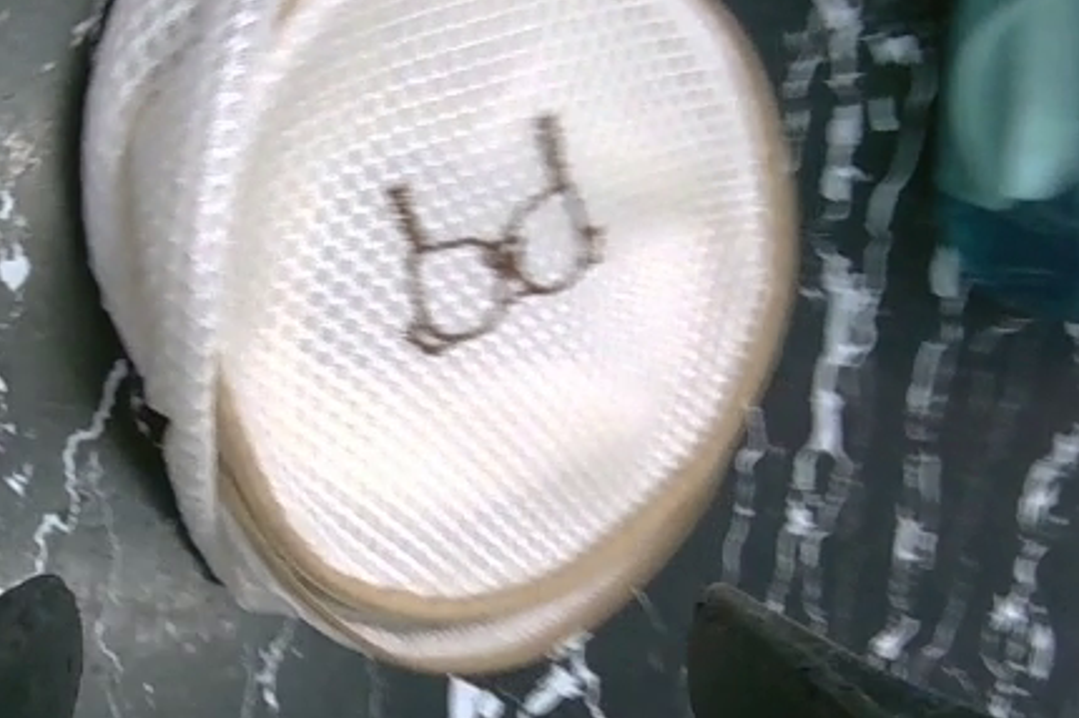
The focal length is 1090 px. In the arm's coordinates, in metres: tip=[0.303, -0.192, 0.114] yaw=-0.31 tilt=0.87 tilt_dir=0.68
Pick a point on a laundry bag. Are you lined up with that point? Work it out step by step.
Laundry bag: at (442, 184)
Spot straight below the gripper: (164, 497)
Error right in the picture ≈ 0.061 m
Error up in the picture ≈ 0.063 m
Picture right, in the arm's axes = (cos(yaw), sin(yaw)) = (cos(-0.31), sin(-0.31)) = (0.952, -0.305)
Picture up, in the arm's axes = (-sin(yaw), cos(yaw)) = (0.305, 0.952)
Move = error right × picture right + error up × picture up = 0.061 × (0.952, -0.305) + 0.063 × (0.305, 0.952) = (0.077, 0.041) m
Target = tip + move = (0.303, -0.192) + (0.077, 0.041) = (0.380, -0.151) m
Length of the move = √(0.077² + 0.041²) = 0.087 m
Lined up (within 0.02 m)? 0.087 ≥ 0.02, so no
